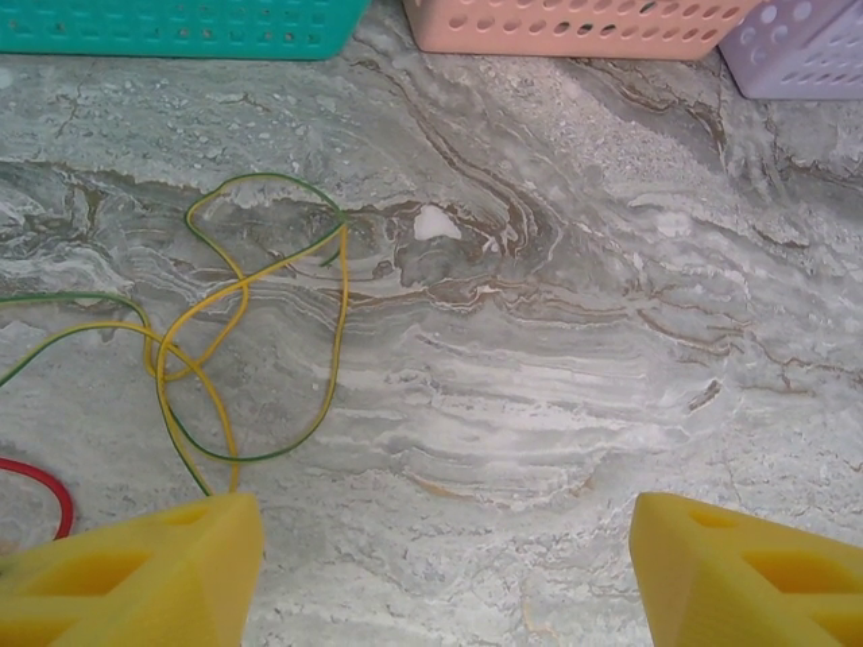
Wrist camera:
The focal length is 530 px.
(1) For someone looking through this camera's viewfinder, is the pink basket at 669,30 on their left or right?
Solution: Right
(2) To centre the pink basket at 669,30 in the photo, should the camera be panned left or right?
Solution: Right
